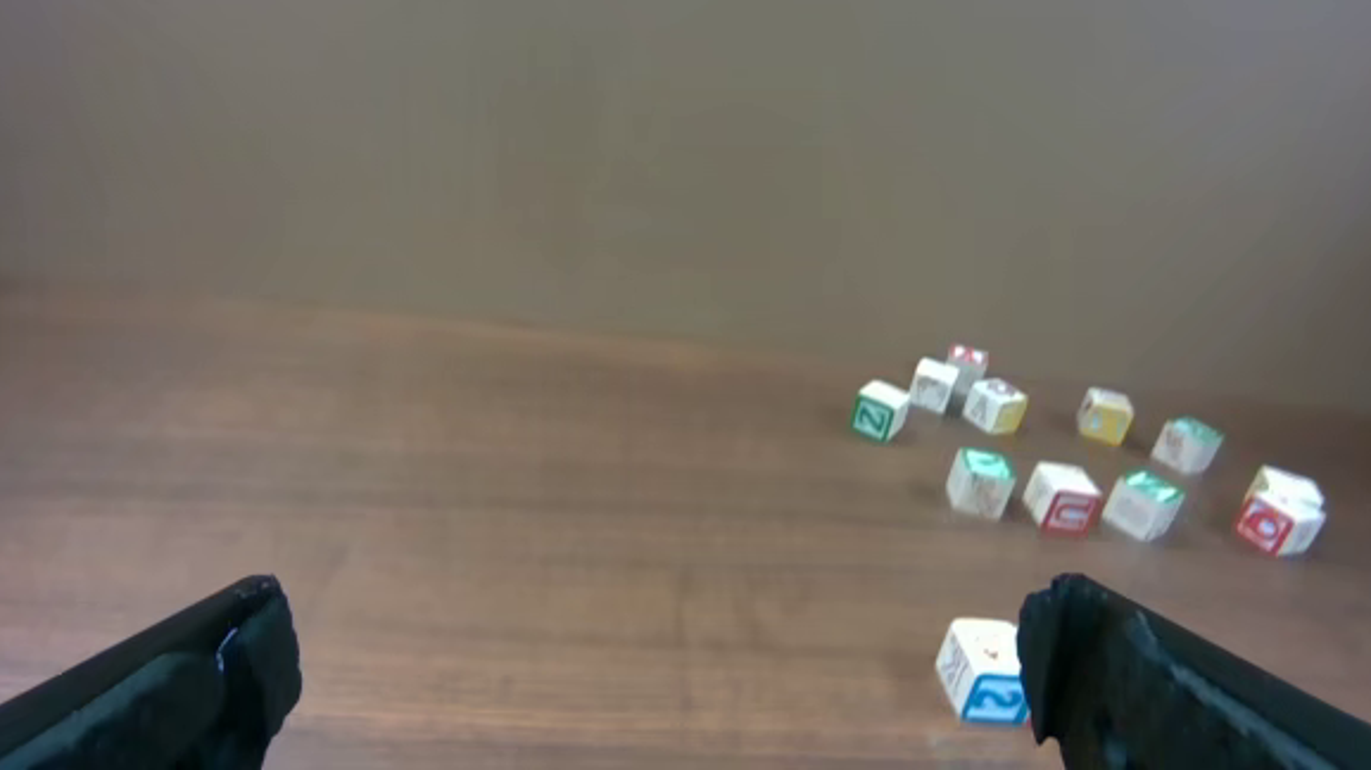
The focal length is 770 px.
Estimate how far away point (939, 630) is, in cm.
37.9
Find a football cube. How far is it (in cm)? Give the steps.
Position in the image: (973, 664)
Endpoints: (982, 619), (982, 721)
Span in pixels = 721 - 619 = 102 px
Actual span ~ 4.2 cm
Depth = focal length * actual span / span in pixels = 770 * 4.2 / 102 = 31.7 cm
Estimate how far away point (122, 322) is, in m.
0.536
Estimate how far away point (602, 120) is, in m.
0.563
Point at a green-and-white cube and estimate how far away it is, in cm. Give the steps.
Position in the image: (1141, 507)
Endpoints: (1129, 534), (1158, 477)
Span in pixels = sqrt((1158 - 1129)**2 + (534 - 477)**2) = 64 px
Actual span ~ 4.1 cm
Depth = focal length * actual span / span in pixels = 770 * 4.1 / 64 = 49.3 cm
